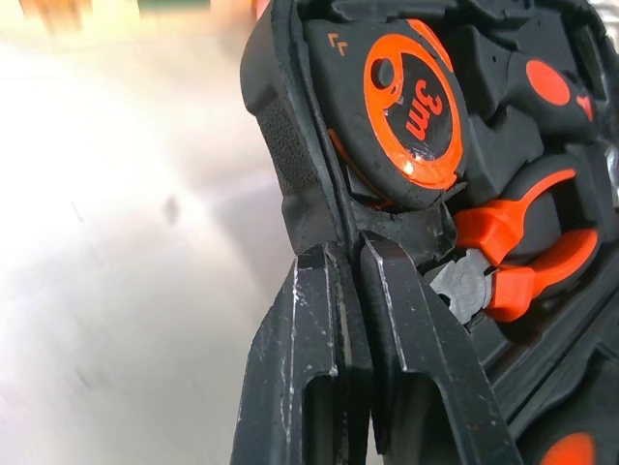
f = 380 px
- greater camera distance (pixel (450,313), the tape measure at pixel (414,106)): tape measure at pixel (414,106)
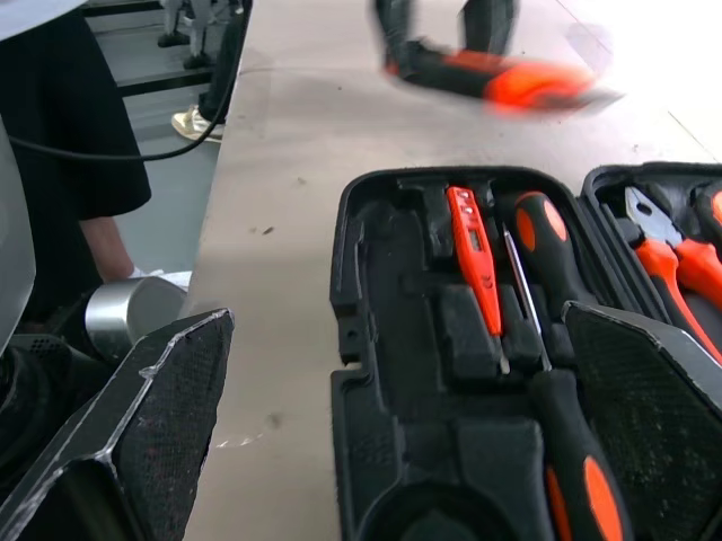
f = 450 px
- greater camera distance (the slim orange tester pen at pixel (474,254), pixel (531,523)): slim orange tester pen at pixel (474,254)
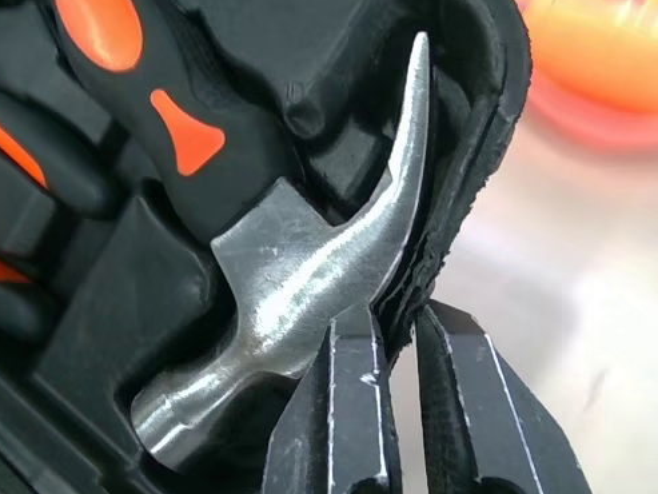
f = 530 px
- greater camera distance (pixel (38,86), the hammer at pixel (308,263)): pixel (38,86)
